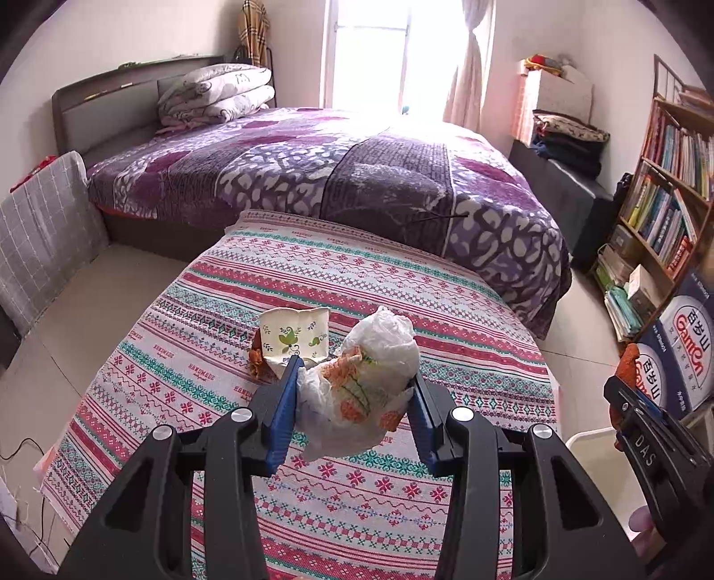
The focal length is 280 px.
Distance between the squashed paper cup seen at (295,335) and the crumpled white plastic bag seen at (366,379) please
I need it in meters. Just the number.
0.229
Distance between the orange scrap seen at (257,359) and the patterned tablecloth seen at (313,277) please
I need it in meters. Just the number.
0.167
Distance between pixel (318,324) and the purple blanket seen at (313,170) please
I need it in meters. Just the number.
0.392
